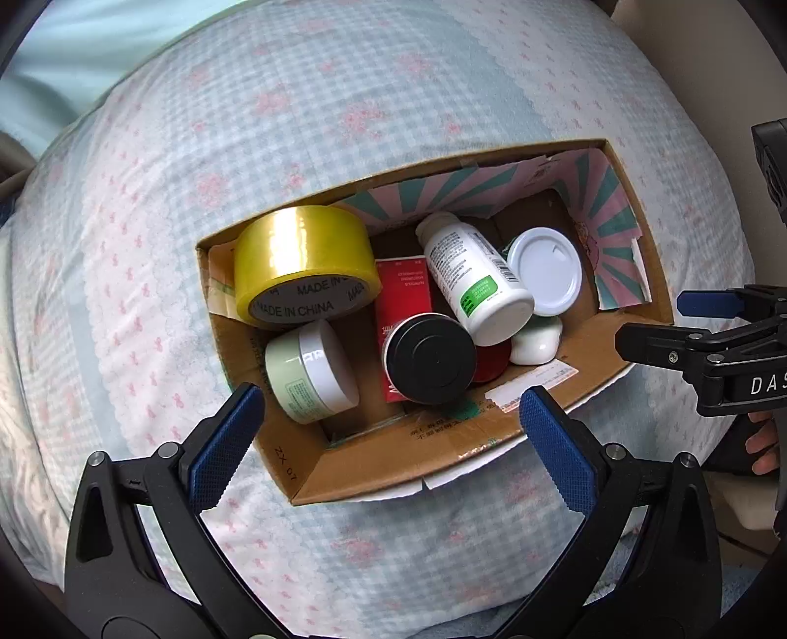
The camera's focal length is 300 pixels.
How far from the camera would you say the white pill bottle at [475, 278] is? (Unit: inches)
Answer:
The white pill bottle at [475, 278] sits about 7.1 in away.
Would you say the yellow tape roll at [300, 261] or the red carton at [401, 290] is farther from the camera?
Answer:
The red carton is further away.
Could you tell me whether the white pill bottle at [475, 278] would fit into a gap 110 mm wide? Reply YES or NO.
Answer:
YES
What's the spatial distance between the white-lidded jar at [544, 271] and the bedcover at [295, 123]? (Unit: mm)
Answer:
About 274 mm, straight-line.
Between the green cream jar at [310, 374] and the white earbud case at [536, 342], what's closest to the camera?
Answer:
The green cream jar, by the look of it.
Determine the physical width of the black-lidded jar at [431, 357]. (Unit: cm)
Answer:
It's about 5.2 cm across.
